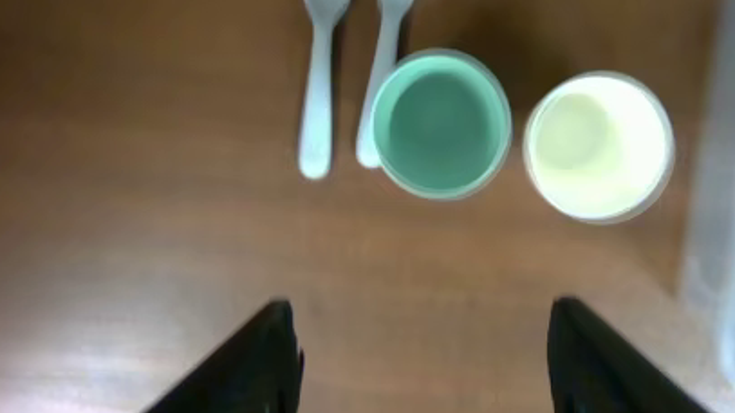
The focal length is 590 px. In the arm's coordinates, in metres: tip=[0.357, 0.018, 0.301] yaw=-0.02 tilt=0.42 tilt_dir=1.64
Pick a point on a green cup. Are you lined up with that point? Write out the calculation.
Green cup: pixel (441, 116)
Spot straight below the gripper: (443, 164)
Gap right in the image ≈ -0.002 m
Gap up in the image ≈ 0.027 m
Image right, in the arm's axes = (cos(yaw), sin(yaw)) = (cos(-0.02), sin(-0.02)) = (1.000, -0.020)
Image up, in the arm's axes = (-sin(yaw), cos(yaw)) = (0.020, 1.000)
Move = gap right × image right + gap up × image up = -0.002 × (1.000, -0.020) + 0.027 × (0.020, 1.000) = (-0.001, 0.027) m
New position = tip + move = (0.357, 0.018) + (-0.001, 0.027) = (0.356, 0.045) m
Length of the move = √((-0.001)² + 0.027²) = 0.027 m
Lined up (within 0.02 m)? 0.027 ≥ 0.02, so no
